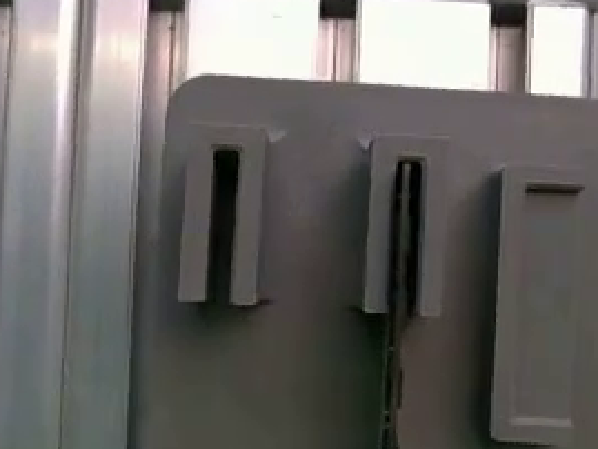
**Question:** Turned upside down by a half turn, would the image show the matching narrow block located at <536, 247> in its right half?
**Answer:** no

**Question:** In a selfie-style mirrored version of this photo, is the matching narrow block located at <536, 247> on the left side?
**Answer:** yes

